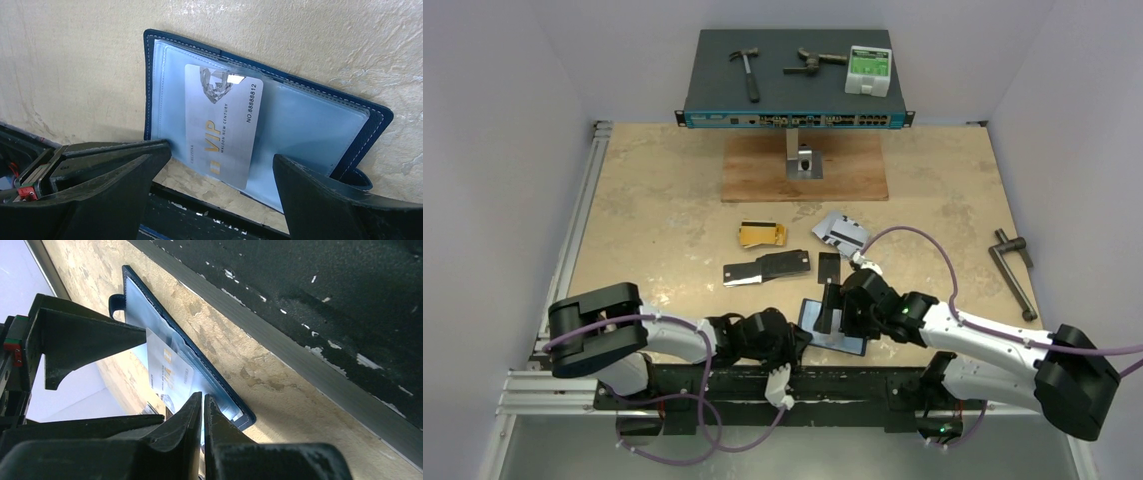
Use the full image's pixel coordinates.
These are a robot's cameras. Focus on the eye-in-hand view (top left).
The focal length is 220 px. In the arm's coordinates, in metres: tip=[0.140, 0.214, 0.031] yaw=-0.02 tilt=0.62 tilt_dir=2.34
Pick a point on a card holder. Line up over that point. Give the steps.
Card holder: at (381, 117)
Spot straight below the gripper: (220, 153)
Gap right in the image ≈ 0.090 m
Gap up in the image ≈ 0.040 m
Image right, in the arm's axes = (cos(yaw), sin(yaw)) = (cos(-0.02), sin(-0.02)) = (1.000, -0.020)
Image up, in the arm's axes = (-sin(yaw), cos(yaw)) = (0.020, 1.000)
Move = gap right × image right + gap up × image up = 0.090 × (1.000, -0.020) + 0.040 × (0.020, 1.000) = (0.091, 0.038) m
Target = tip + move = (0.140, 0.214) + (0.091, 0.038) = (0.231, 0.252) m
Distance to move = √(0.091² + 0.038²) = 0.099 m
Lined up to begin with (within 0.02 m)? 0.099 ≥ 0.02, so no
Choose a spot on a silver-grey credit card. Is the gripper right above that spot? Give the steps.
Silver-grey credit card: at (224, 125)
Spot straight below the gripper: (220, 153)
Gap right in the image ≈ 0.005 m
Gap up in the image ≈ 0.024 m
Image right, in the arm's axes = (cos(yaw), sin(yaw)) = (cos(-0.02), sin(-0.02)) = (1.000, -0.020)
Image up, in the arm's axes = (-sin(yaw), cos(yaw)) = (0.020, 1.000)
Move = gap right × image right + gap up × image up = 0.005 × (1.000, -0.020) + 0.024 × (0.020, 1.000) = (0.005, 0.024) m
Target = tip + move = (0.140, 0.214) + (0.005, 0.024) = (0.145, 0.238) m
Distance to move = √(0.005² + 0.024²) = 0.025 m
Lined up (within 0.02 m)? 0.025 ≥ 0.02, so no
